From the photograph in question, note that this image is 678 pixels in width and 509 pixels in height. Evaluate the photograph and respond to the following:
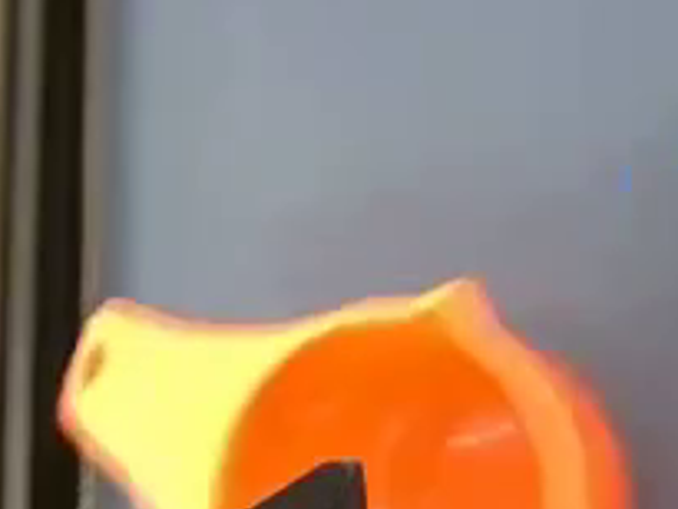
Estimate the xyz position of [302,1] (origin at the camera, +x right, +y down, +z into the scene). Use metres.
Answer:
(-0.008, -0.067, 0.294)

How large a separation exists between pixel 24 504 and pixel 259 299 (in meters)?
0.085

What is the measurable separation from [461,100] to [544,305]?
0.184 feet

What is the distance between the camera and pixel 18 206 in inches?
12.56

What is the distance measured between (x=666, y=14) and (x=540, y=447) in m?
0.106

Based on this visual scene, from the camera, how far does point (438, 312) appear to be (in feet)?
0.658

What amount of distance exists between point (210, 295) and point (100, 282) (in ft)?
0.129

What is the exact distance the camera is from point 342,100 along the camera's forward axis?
28.0 centimetres

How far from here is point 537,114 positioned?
0.248 meters

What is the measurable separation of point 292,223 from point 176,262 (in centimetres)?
3.8

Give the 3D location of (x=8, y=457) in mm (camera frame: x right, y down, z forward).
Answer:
(-87, 55, 305)

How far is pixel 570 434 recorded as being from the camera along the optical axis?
186mm

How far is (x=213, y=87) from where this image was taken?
1.001 feet

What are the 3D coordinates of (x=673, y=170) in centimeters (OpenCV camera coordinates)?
(7.3, -1.9, 22.7)

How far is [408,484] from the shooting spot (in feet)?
0.737

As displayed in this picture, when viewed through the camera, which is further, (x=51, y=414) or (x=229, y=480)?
(x=51, y=414)

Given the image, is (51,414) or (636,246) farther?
(51,414)

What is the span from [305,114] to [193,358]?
0.080 metres

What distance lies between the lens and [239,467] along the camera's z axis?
225 mm

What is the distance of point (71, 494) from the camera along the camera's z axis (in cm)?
30.2
